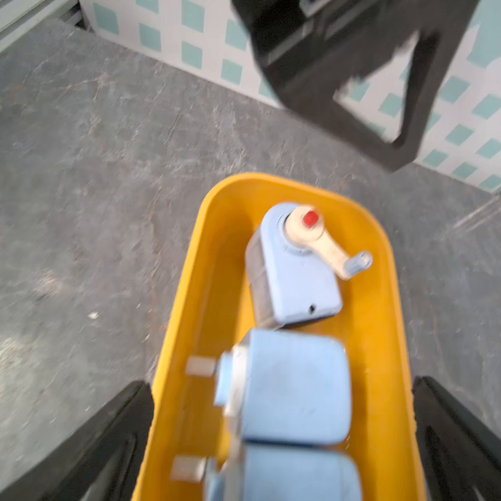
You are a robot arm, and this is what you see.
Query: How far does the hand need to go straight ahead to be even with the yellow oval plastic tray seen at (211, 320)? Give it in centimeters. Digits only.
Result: 12
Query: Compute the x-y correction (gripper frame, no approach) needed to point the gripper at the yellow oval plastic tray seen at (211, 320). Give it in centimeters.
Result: 6 to the left and 7 down
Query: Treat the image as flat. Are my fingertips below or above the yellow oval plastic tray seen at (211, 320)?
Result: below
